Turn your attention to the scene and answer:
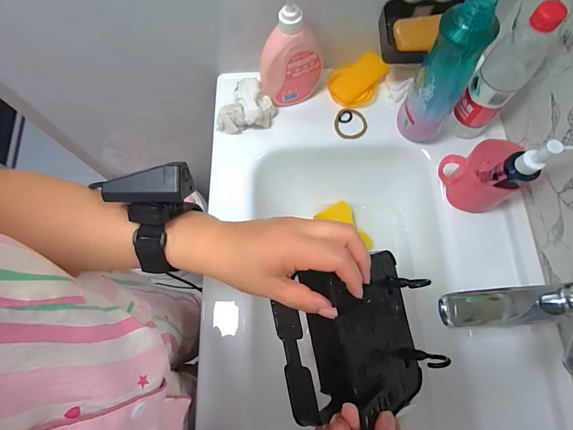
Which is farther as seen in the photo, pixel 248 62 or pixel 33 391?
pixel 248 62

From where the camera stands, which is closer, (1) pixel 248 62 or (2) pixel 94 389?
(2) pixel 94 389

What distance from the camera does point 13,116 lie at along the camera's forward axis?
28.96 inches

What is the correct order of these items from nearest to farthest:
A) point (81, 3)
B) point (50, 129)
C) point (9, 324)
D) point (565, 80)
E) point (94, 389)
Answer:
point (9, 324) < point (94, 389) < point (565, 80) < point (81, 3) < point (50, 129)

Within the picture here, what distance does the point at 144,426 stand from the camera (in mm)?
283

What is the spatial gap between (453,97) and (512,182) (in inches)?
5.54

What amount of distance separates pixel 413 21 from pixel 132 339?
1.887 ft

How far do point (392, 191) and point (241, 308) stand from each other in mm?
348

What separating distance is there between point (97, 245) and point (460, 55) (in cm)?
45.5

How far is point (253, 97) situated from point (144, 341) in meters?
0.42

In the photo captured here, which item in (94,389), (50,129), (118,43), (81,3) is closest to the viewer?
(94,389)

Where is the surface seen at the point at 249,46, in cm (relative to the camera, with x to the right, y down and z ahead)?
(-7.5, -34.3, 67.0)

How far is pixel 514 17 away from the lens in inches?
20.61

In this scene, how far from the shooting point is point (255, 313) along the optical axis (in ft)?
1.77

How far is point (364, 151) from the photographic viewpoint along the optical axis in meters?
0.60

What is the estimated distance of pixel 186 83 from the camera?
0.75 m

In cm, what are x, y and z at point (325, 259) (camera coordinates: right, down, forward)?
(3.1, 3.5, 25.9)

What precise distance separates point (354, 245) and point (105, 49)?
66.9 centimetres

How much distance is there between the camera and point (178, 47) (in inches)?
26.46

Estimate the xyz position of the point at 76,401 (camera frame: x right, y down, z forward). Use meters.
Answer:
(-0.155, 0.138, 0.243)

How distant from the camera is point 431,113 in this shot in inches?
19.36

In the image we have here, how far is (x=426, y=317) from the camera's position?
573mm

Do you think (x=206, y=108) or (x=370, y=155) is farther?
(x=206, y=108)
